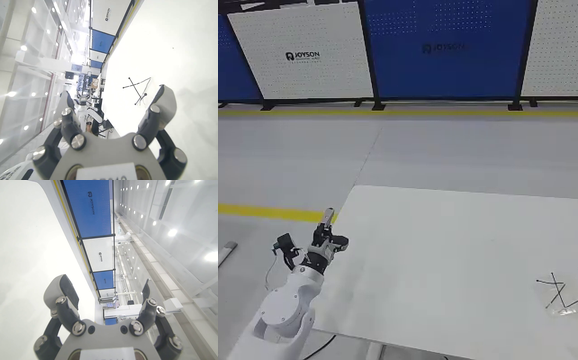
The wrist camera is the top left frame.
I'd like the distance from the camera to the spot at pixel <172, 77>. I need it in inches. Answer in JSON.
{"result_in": 6.1}
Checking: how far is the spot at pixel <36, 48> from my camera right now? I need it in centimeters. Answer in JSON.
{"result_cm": 467.3}
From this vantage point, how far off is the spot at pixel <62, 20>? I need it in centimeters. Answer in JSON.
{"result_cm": 542.1}
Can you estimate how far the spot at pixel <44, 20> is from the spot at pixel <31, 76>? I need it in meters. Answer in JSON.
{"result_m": 3.393}
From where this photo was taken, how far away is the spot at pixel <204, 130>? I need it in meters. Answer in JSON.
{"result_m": 0.101}
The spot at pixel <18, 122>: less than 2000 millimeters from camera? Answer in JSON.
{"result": false}
